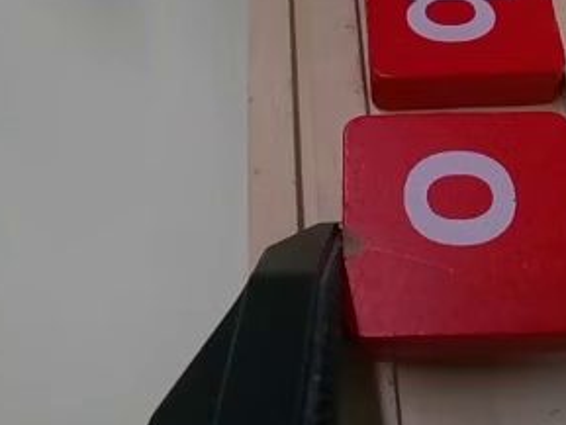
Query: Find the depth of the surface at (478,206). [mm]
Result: 94 millimetres
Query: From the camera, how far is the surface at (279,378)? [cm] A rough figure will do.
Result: 7 centimetres
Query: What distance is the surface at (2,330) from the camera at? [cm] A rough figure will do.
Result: 12 centimetres
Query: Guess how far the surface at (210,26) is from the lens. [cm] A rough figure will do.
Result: 14 centimetres
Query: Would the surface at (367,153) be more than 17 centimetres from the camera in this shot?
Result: No
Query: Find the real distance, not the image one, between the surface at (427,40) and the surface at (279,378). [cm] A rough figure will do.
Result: 7 centimetres
